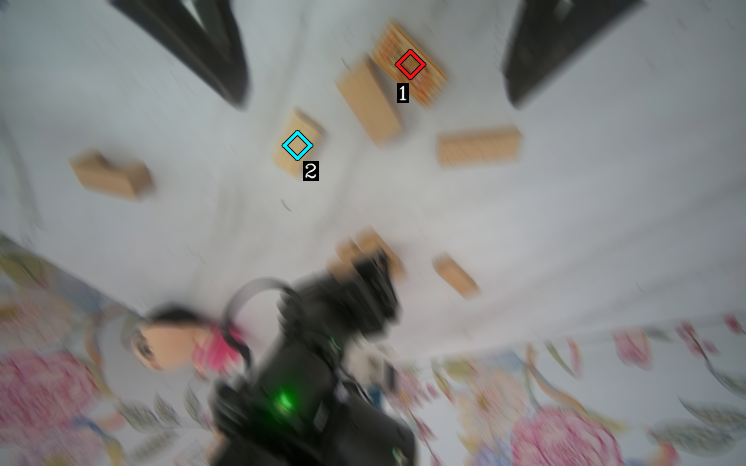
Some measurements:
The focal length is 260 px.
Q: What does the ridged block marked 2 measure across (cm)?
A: 3.1 cm
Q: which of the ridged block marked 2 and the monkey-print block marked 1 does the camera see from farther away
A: the ridged block
